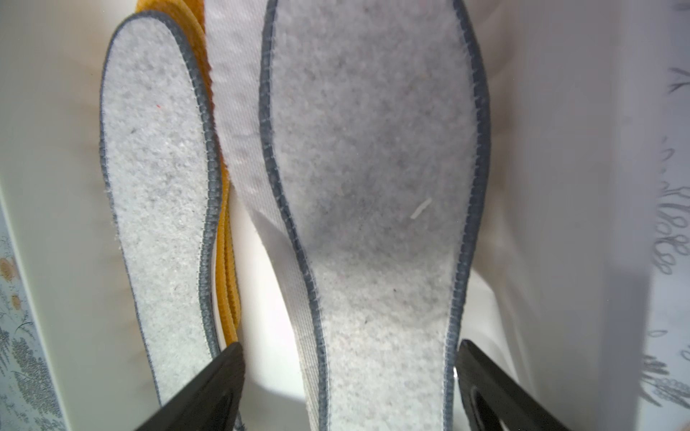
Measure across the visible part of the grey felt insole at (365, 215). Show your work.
True span ≈ 7.5 cm
Edges: (281, 215), (480, 215)
Apparent span = 480 − 281 = 199 px
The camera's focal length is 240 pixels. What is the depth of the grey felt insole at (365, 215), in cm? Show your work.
Distance = focal length × true span / apparent span = 240 × 7.5 / 199 = 9.0 cm
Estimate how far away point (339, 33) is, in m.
0.082
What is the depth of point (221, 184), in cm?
12.1
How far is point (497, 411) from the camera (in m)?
0.074
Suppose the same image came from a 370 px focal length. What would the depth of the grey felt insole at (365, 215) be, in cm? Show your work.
Distance = focal length × true span / apparent span = 370 × 7.5 / 199 = 13.9 cm
